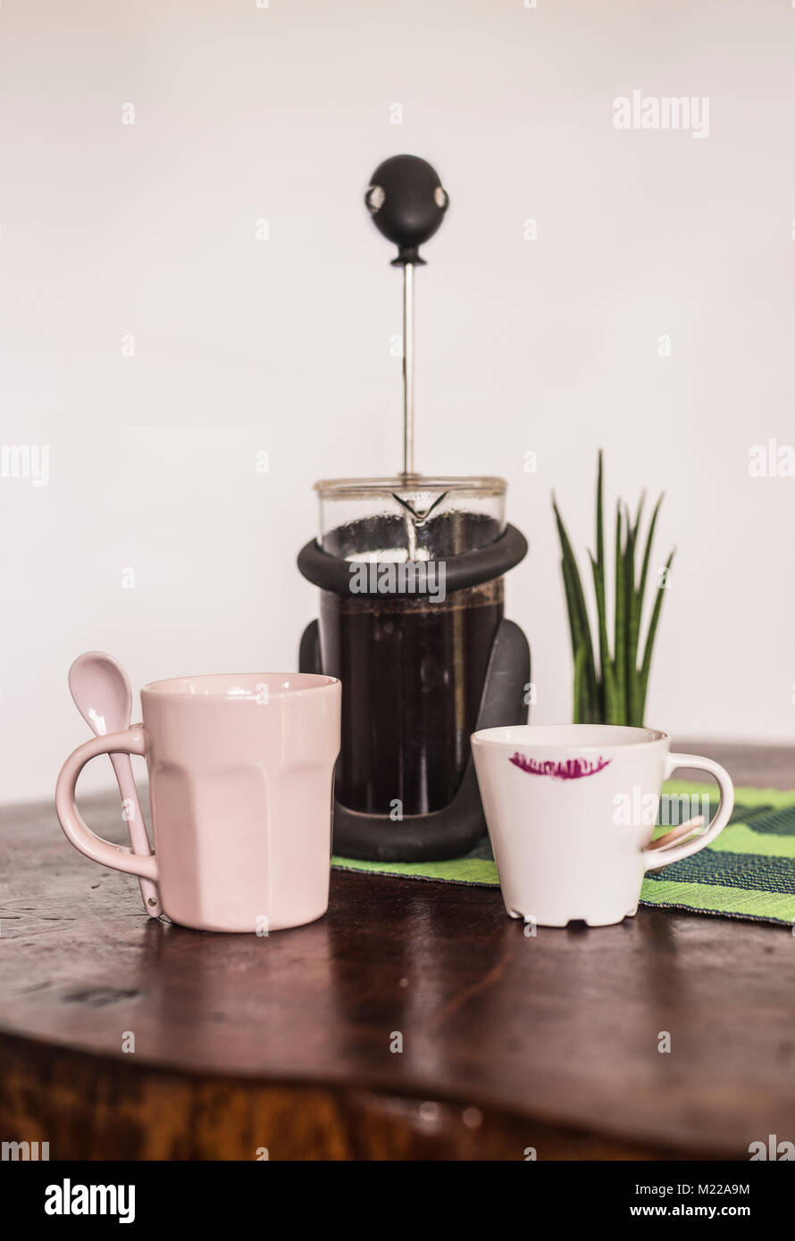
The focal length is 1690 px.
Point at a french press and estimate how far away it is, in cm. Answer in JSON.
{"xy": [413, 607], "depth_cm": 70.6}
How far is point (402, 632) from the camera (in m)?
0.706
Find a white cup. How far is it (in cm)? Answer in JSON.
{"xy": [581, 815], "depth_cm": 59.4}
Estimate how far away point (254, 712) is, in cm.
59.4
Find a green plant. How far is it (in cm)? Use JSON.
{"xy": [616, 668], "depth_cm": 77.0}
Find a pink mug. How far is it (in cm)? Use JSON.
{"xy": [228, 797], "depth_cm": 59.8}
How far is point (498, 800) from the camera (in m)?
0.607
